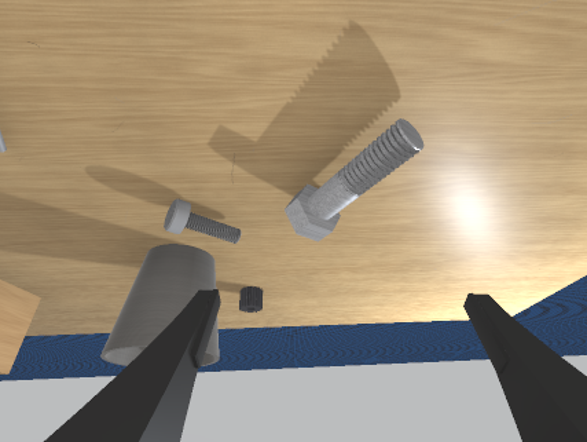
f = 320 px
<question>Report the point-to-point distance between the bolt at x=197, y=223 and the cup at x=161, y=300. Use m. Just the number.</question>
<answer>0.066</answer>
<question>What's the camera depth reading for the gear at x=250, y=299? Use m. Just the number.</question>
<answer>0.343</answer>
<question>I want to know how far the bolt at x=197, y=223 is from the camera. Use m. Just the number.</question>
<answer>0.223</answer>
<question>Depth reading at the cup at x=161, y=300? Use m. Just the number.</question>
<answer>0.238</answer>
